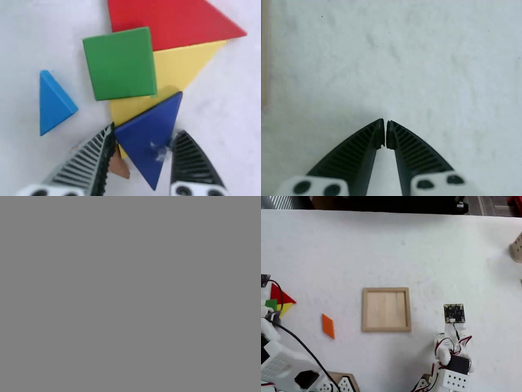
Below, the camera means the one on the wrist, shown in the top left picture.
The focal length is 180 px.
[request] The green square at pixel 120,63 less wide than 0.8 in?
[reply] no
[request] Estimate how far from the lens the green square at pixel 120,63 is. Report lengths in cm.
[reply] The depth is 9.4 cm.
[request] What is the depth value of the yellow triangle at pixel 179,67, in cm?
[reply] It's roughly 10.2 cm from the lens.
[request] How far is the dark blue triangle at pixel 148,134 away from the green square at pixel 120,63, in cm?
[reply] They're about 4.8 cm apart.
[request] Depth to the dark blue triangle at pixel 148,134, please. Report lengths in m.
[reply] About 0.114 m from the camera.
